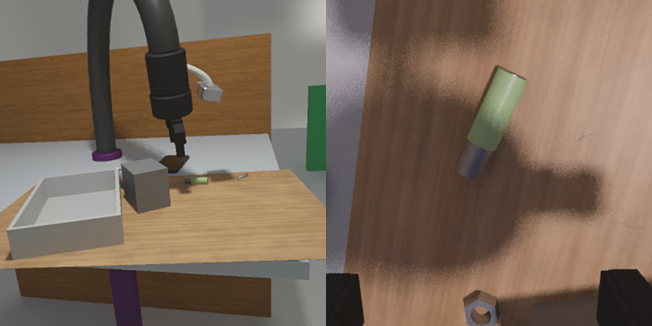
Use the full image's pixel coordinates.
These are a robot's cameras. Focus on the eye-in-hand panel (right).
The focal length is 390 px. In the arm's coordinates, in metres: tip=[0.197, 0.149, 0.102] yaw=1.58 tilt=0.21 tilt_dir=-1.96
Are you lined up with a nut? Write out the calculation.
Nut: at (483, 302)
Where the gripper would land: (512, 198)
Offset right in the image ≈ -0.013 m
Offset up in the image ≈ -0.053 m
Image right, in the arm's axes = (cos(yaw), sin(yaw)) = (cos(1.58), sin(1.58)) = (-0.009, 1.000)
Image up, in the arm's axes = (-sin(yaw), cos(yaw)) = (-1.000, -0.009)
Move = offset right * image right + offset up * image up = -0.013 * (-0.009, 1.000) + (-0.053) * (-1.000, -0.009) = (0.053, -0.013) m
Target = tip + move = (0.197, 0.149) + (0.053, -0.013) = (0.250, 0.136) m
Length of the move = sqrt(0.053^2 + (-0.013)^2) = 0.055 m
Lined up (within 0.02 m)? 0.055 >= 0.02, so no
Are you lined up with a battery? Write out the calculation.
Battery: at (490, 123)
Where the gripper would land: (512, 198)
Offset right in the image ≈ -0.009 m
Offset up in the image ≈ 0.038 m
Image right, in the arm's axes = (cos(yaw), sin(yaw)) = (cos(1.58), sin(1.58)) = (-0.009, 1.000)
Image up, in the arm's axes = (-sin(yaw), cos(yaw)) = (-1.000, -0.009)
Move = offset right * image right + offset up * image up = -0.009 * (-0.009, 1.000) + 0.038 * (-1.000, -0.009) = (-0.038, -0.009) m
Target = tip + move = (0.197, 0.149) + (-0.038, -0.009) = (0.159, 0.140) m
Length of the move = sqrt((-0.038)^2 + (-0.009)^2) = 0.039 m
Lined up (within 0.02 m)? 0.039 >= 0.02, so no
